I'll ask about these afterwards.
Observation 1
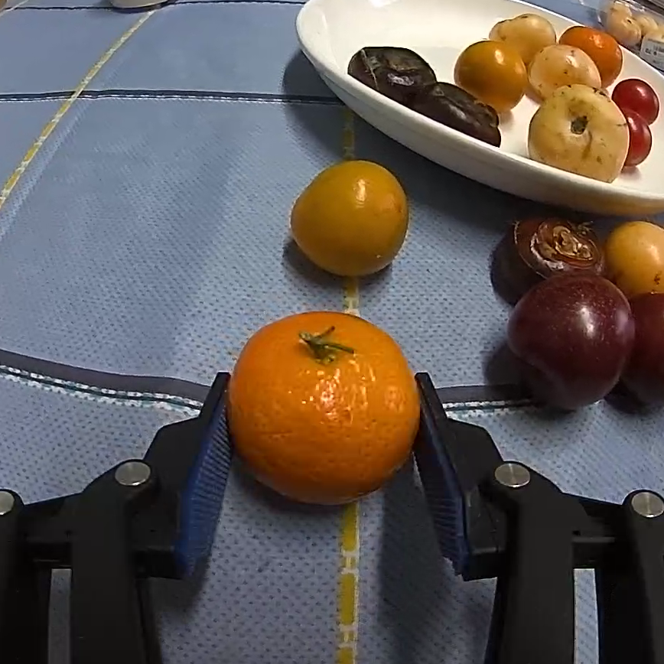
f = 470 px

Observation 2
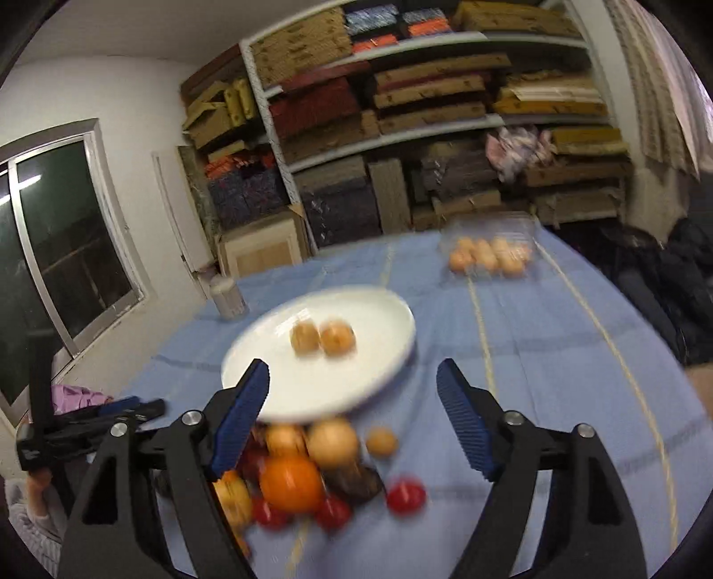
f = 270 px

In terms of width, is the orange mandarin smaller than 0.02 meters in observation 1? No.
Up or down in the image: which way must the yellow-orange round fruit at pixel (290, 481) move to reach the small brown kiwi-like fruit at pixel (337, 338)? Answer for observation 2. Up.
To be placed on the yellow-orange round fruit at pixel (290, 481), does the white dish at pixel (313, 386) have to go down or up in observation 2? Down.
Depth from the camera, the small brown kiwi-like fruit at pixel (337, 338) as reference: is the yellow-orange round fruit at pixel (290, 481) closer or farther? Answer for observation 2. Closer.
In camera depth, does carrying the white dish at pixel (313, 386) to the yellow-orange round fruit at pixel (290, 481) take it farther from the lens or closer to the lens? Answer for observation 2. Closer.
